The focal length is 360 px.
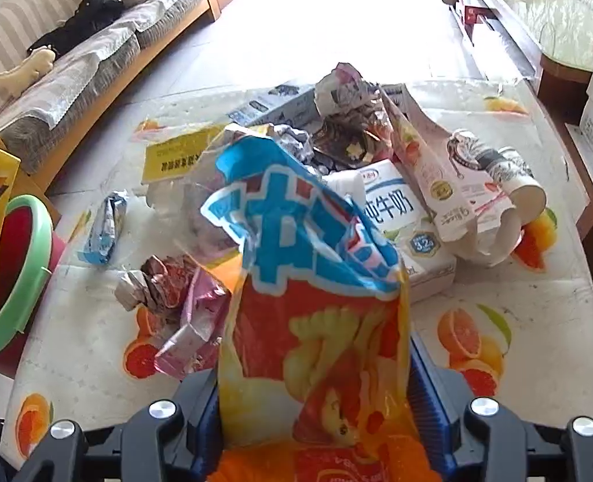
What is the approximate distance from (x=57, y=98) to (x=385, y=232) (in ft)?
4.324

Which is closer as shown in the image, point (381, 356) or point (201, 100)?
point (381, 356)

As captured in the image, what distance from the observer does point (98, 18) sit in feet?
4.438

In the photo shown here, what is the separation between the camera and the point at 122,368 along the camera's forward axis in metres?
0.259

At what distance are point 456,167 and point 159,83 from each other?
69.91 inches

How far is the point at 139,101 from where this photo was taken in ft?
5.058

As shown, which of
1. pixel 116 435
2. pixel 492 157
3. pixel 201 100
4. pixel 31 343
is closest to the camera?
pixel 116 435

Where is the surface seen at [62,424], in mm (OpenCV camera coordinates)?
(-59, 44, 65)

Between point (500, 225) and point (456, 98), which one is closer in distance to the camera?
point (500, 225)

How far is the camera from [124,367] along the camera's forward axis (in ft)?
0.851

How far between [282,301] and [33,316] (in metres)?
0.376

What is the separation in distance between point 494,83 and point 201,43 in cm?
195.8

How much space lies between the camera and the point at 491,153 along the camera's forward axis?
0.825 feet

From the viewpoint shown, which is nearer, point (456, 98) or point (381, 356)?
point (381, 356)

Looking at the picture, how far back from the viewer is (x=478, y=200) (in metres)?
0.233

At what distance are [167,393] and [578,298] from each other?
12.87 inches

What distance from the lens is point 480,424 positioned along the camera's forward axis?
6.5 centimetres

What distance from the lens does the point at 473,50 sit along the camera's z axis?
1129 mm

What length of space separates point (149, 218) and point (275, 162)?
301 millimetres

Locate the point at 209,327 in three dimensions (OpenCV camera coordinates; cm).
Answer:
(-5.5, 5.3, 21.3)

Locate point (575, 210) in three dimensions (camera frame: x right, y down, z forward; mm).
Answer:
(500, -59, 496)

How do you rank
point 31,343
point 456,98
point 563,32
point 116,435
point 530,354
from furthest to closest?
1. point 563,32
2. point 456,98
3. point 31,343
4. point 530,354
5. point 116,435

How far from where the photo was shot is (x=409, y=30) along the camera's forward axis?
4.918ft
